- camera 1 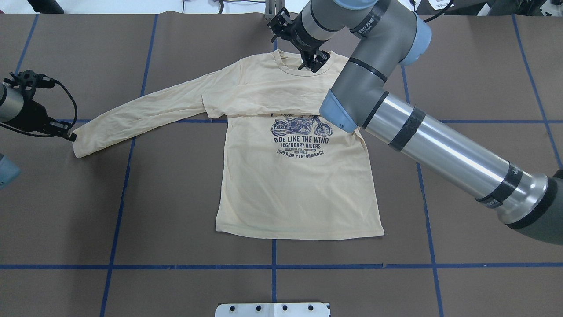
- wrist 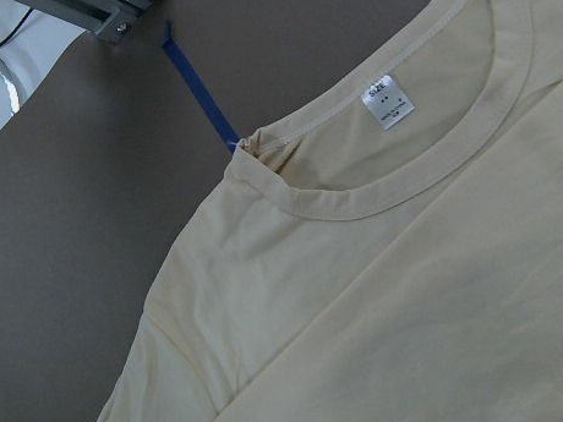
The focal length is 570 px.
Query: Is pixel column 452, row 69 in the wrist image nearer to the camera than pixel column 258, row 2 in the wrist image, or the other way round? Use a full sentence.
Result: Checking pixel column 258, row 2 in the wrist image against pixel column 452, row 69 in the wrist image, the one with less depth is pixel column 452, row 69 in the wrist image.
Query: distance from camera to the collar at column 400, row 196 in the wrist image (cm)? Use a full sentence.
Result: The depth of the collar at column 400, row 196 in the wrist image is 32.3 cm.
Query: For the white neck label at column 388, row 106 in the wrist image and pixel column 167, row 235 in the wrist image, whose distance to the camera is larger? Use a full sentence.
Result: Comparing pixel column 167, row 235 in the wrist image and the white neck label at column 388, row 106 in the wrist image, the more distant object is pixel column 167, row 235 in the wrist image.
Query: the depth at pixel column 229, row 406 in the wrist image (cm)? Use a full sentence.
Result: The distance from the camera to pixel column 229, row 406 in the wrist image comes out to 36.8 cm.
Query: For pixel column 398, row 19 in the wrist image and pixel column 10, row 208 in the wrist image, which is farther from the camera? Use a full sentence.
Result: Ranking pixel column 398, row 19 in the wrist image and pixel column 10, row 208 in the wrist image by depth, the farther comes out as pixel column 10, row 208 in the wrist image.
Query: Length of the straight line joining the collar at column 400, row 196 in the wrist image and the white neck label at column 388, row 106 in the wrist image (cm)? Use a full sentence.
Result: The segment joining the collar at column 400, row 196 in the wrist image and the white neck label at column 388, row 106 in the wrist image has a length of 5.2 cm.
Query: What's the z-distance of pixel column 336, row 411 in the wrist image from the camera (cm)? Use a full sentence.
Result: Pixel column 336, row 411 in the wrist image sits 33.7 cm from the camera.
